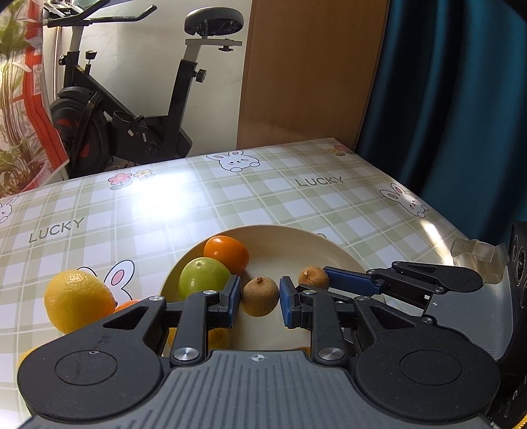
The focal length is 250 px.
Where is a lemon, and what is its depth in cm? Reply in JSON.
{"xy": [77, 302], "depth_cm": 13.9}
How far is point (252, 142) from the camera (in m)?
0.617
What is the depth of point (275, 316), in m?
0.203
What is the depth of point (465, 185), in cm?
33.6
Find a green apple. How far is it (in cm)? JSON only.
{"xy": [203, 277], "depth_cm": 17.5}
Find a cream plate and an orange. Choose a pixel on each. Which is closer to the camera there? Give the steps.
Cream plate: at (296, 236), depth ~ 25.2 cm
Orange: at (227, 254), depth ~ 21.1 cm
Depths: 21.1 < 25.2
Answer: orange
